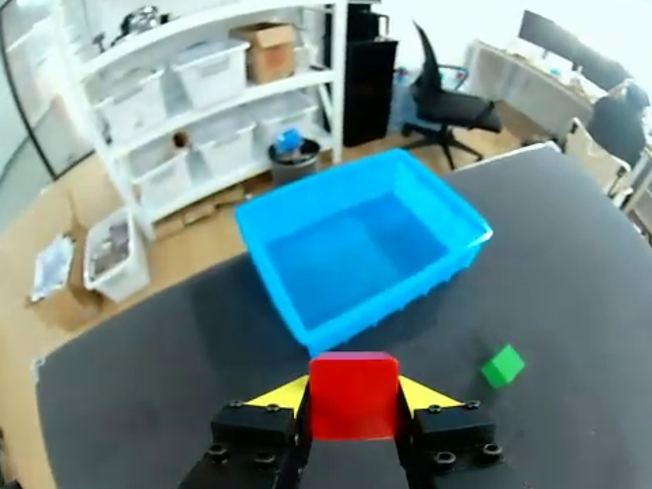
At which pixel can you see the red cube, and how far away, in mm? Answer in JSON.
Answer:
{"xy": [351, 398], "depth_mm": 91}

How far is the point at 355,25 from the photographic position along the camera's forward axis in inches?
49.16

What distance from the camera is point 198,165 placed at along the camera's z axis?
1.30 m

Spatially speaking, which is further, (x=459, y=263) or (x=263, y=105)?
(x=263, y=105)

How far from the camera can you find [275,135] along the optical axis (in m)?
1.32

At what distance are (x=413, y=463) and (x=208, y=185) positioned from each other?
1.44 meters

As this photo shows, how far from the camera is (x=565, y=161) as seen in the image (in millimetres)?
506

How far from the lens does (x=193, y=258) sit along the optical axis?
4.209ft

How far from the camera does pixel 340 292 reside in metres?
0.31

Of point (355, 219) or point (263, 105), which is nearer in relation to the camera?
point (355, 219)

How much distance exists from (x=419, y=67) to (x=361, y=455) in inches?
86.57

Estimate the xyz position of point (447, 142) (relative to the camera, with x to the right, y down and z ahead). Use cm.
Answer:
(71.7, -63.7, 156.0)

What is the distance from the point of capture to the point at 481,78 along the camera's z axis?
7.148ft

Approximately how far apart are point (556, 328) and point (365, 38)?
165.1 centimetres

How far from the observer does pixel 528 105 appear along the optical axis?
82.28 inches

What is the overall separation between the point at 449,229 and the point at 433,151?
5.199ft

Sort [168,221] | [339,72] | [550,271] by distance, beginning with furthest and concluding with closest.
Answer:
[168,221] > [339,72] > [550,271]

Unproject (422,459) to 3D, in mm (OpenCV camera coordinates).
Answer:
(25, 57, 57)
